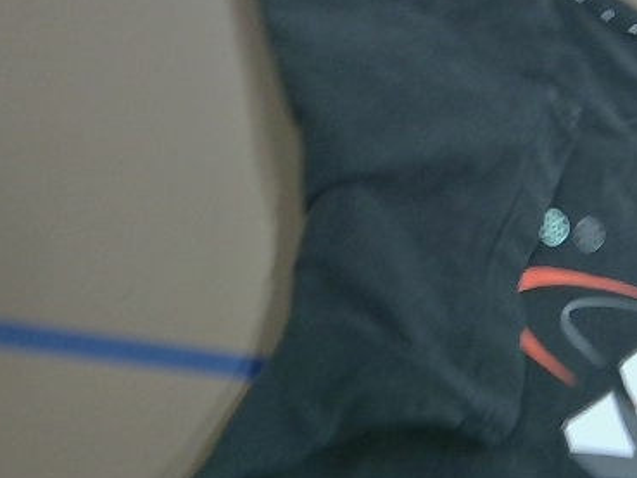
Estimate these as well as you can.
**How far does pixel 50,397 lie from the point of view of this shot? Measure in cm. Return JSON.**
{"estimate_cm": 28.9}

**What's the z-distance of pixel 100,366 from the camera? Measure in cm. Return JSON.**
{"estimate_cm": 29.9}

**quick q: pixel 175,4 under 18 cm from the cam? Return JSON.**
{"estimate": false}

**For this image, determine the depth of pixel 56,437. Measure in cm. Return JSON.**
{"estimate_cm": 28.6}

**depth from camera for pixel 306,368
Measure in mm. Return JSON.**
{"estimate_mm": 318}

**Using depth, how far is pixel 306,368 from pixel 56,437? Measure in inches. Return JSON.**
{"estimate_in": 3.7}

